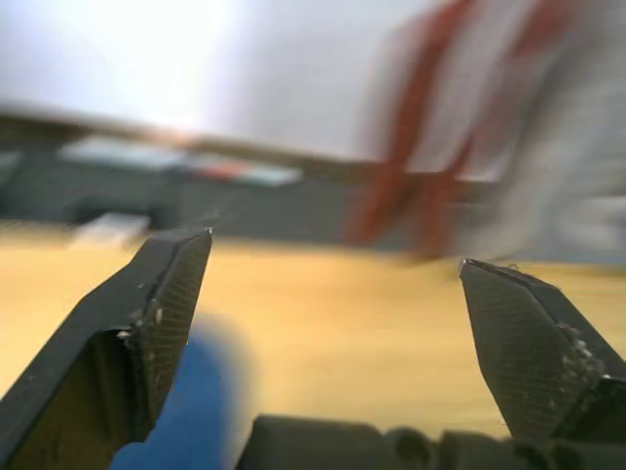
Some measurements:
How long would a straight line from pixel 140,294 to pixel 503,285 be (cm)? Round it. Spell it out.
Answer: Seven centimetres.
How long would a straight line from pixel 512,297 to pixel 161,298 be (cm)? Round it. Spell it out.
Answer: Seven centimetres.
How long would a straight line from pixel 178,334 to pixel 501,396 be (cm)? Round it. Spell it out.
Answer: Seven centimetres.
